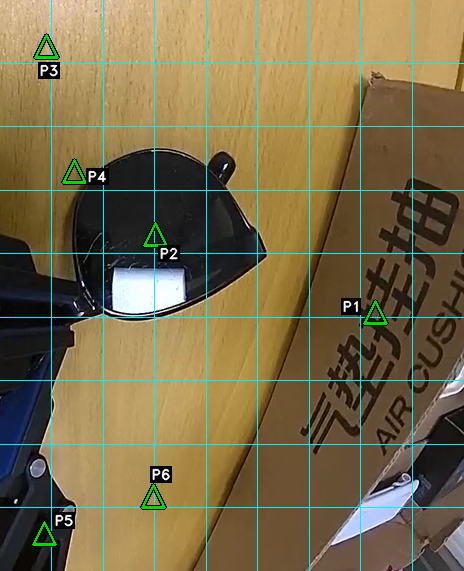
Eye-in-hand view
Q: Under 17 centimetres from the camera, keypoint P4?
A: Yes
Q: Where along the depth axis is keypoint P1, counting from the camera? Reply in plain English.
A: The camera's distance to keypoint P1 comes out to 15.4 centimetres.
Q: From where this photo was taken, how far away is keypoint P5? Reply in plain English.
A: Keypoint P5 lies at roughly 12.7 centimetres from the camera.
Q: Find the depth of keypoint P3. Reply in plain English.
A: The image puts keypoint P3 at a depth of 10.2 centimetres.
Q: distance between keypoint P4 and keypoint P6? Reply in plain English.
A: A straight line from keypoint P4 to keypoint P6 would be 18.5 centimetres long.
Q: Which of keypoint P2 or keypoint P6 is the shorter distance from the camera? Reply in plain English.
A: Between keypoint P2 and keypoint P6, the lens is nearest to keypoint P2.
